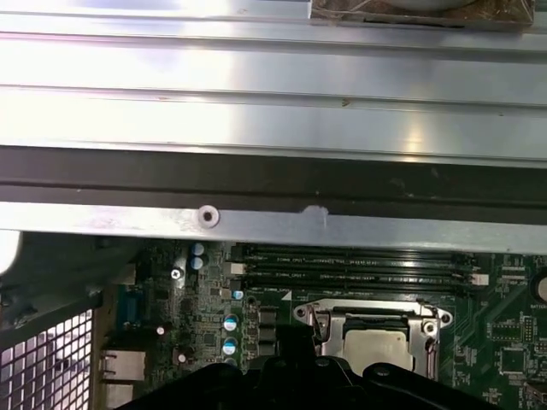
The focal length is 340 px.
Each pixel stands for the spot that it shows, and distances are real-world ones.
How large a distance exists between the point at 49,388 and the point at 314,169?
16.0 centimetres

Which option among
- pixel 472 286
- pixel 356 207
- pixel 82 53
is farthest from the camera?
pixel 82 53

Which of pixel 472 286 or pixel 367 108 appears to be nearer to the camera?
pixel 472 286

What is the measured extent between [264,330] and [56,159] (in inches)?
6.79

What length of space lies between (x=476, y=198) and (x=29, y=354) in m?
0.169

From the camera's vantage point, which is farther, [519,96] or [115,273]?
[519,96]

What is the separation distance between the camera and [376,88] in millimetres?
251

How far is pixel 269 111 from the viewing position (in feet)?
0.830

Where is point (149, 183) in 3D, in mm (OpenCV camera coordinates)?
(-26, -5, 72)

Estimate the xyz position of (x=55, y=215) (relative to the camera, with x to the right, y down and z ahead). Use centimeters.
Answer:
(-4.7, 0.1, 7.3)

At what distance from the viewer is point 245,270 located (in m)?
0.209

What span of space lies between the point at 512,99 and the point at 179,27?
252mm

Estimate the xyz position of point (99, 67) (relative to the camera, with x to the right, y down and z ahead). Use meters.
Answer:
(-0.127, -0.104, 0.248)

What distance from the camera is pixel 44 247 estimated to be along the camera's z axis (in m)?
0.101

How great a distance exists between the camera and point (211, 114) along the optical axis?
252 millimetres

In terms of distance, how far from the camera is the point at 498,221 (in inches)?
2.83

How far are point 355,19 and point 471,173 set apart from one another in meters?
0.217

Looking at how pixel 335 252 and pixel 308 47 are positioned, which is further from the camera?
pixel 308 47

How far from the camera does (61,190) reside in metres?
0.073

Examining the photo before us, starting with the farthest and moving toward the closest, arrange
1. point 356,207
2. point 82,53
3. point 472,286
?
point 82,53, point 472,286, point 356,207

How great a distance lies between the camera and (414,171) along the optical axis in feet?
0.233

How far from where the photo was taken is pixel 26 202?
7.3 centimetres

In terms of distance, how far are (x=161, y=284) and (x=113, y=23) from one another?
0.194m
